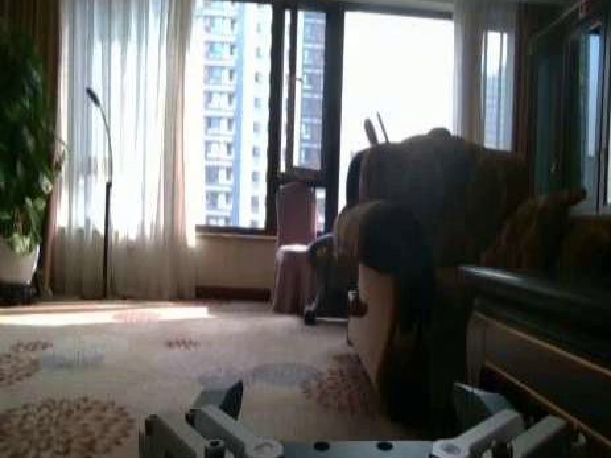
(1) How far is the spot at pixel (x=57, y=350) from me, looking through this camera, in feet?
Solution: 7.5ft
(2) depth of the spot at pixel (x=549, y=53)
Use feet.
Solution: 11.7ft
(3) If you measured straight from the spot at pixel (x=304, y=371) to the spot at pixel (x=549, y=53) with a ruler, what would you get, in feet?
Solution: 9.8ft
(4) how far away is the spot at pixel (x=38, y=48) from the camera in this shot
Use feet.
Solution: 12.6ft
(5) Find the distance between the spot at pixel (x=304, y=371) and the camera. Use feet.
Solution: 7.0ft
